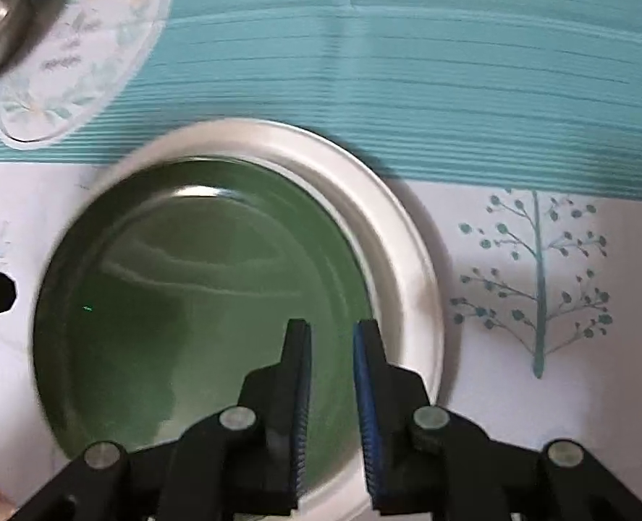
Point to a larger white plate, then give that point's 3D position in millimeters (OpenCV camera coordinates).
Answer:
(402, 270), at (36, 5, 193)

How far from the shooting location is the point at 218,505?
6.1 cm

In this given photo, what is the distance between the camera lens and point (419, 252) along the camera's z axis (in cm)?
19.4

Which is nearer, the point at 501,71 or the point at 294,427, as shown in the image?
the point at 294,427

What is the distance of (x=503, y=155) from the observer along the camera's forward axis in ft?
0.695

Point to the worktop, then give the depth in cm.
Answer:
[582,96], 20.8 cm

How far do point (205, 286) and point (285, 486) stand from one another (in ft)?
0.499

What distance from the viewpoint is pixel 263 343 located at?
0.204 meters

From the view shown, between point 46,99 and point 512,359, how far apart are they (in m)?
0.374

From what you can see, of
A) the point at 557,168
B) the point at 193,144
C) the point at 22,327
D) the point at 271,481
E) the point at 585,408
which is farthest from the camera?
the point at 22,327

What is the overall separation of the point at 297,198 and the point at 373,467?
137mm

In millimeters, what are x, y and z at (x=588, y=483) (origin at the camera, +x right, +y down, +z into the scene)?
(45, 40, 60)

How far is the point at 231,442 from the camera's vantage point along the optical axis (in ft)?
0.250

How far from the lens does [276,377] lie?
0.327 feet

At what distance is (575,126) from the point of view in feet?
0.676

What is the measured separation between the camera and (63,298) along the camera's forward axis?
209 millimetres

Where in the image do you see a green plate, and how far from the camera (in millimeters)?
(199,319), 211 millimeters

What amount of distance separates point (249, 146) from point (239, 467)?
17.9 centimetres

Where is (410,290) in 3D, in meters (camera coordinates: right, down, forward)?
(0.039, 0.013, 0.190)

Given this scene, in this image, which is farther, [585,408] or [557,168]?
[557,168]
